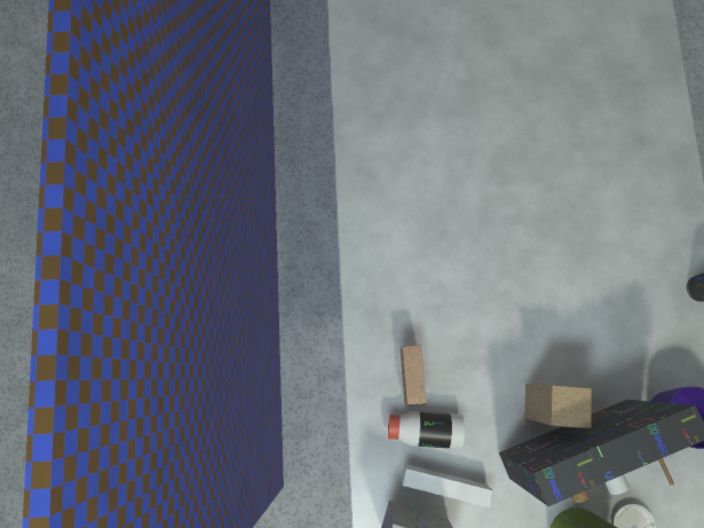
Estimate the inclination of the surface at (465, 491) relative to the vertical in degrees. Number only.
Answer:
90
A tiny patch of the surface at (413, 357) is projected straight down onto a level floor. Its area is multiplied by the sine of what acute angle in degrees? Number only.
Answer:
90
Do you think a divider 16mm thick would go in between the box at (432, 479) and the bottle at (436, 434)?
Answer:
yes
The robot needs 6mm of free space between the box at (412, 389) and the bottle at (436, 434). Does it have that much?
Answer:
yes
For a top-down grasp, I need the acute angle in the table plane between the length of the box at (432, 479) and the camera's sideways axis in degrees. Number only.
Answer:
14
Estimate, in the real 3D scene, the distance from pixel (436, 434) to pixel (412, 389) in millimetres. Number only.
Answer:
62
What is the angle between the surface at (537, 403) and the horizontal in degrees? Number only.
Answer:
90
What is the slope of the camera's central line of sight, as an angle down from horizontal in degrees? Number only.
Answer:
79
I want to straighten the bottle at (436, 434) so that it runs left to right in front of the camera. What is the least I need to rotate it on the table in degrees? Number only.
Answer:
4
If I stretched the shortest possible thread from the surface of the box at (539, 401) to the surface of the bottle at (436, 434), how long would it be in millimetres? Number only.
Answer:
84
